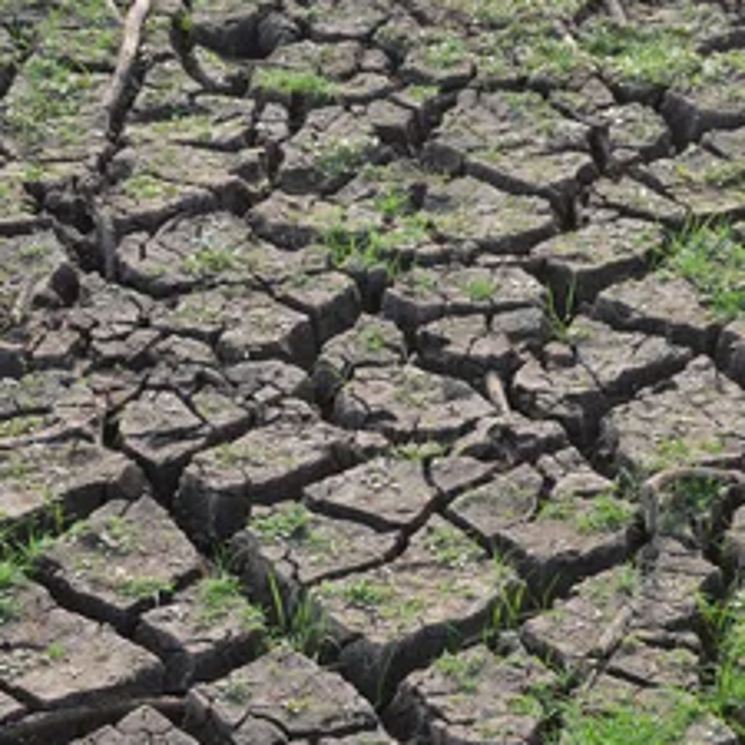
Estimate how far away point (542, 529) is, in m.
5.172
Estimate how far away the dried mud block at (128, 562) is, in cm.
503.5
